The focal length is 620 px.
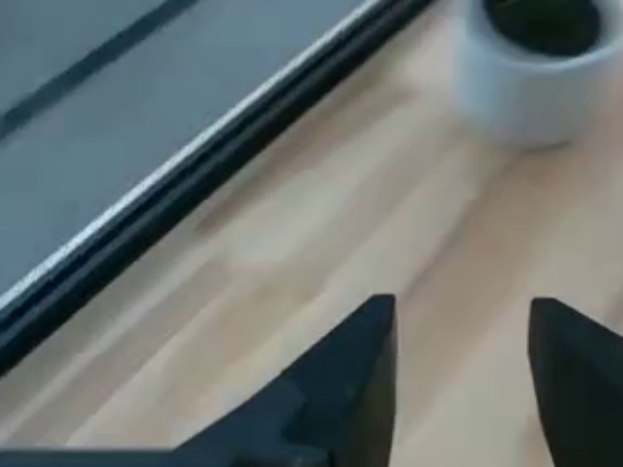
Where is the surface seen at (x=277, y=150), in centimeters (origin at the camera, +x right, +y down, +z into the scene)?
(-2.0, -5.3, 40.2)

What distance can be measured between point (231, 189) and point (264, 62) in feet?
4.536

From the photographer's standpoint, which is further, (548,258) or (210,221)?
(210,221)

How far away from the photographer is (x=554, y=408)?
87 millimetres

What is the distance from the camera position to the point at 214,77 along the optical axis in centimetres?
170.5

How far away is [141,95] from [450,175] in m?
1.465

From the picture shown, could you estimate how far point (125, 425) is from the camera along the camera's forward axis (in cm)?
32.6

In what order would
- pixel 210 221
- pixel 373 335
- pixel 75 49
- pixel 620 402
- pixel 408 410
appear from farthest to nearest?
pixel 75 49 → pixel 210 221 → pixel 408 410 → pixel 373 335 → pixel 620 402

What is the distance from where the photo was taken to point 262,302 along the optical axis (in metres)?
0.351

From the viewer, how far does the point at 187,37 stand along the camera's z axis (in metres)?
1.792

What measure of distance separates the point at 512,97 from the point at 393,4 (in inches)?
5.49

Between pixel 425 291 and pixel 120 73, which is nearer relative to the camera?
pixel 425 291

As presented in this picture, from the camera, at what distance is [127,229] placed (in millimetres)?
367

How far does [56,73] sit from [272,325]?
63.55 inches

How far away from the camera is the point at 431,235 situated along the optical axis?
0.358 m

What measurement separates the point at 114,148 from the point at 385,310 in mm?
1625

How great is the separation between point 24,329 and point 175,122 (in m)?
1.365

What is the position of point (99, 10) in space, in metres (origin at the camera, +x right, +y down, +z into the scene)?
(-0.590, -0.632, 1.848)

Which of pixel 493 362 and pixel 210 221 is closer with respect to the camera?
pixel 493 362

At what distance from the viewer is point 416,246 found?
14.01 inches

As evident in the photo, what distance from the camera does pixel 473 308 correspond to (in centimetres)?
33.2

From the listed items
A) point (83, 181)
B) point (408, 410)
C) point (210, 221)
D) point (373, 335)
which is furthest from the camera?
point (83, 181)

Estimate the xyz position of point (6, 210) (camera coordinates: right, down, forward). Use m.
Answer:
(-0.697, -0.056, 1.569)
